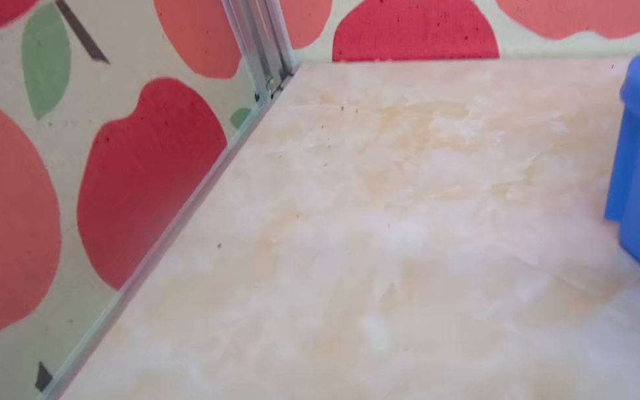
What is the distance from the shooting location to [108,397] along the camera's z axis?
24.3 centimetres

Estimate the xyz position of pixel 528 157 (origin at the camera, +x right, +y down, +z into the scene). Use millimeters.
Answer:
(148, -29, 293)

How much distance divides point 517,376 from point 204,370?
6.23 inches

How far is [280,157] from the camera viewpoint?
369 mm

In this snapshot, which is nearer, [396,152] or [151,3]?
[396,152]

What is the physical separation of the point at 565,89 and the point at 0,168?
1.292 feet

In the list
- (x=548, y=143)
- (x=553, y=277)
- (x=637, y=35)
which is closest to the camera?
(x=553, y=277)

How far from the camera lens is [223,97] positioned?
1.612ft

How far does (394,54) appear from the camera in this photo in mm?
491

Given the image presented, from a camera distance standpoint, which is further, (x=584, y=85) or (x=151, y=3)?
(x=151, y=3)

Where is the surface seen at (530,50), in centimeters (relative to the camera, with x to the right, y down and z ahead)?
(21.5, -14.4, 42.9)

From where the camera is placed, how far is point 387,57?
49.6cm

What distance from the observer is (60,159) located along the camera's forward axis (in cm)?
33.5

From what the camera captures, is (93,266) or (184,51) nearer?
(93,266)

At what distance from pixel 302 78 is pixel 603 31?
298 millimetres

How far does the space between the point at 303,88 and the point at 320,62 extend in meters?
0.094

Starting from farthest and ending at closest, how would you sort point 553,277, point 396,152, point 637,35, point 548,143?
1. point 637,35
2. point 396,152
3. point 548,143
4. point 553,277

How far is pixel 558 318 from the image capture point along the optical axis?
199 mm

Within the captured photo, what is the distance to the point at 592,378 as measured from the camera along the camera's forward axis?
0.566ft

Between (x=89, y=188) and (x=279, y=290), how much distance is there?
16.9cm

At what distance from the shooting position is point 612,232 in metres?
0.225

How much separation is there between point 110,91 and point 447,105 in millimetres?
258

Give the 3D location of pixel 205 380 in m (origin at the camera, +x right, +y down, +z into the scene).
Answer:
(-0.056, 0.087, 0.234)
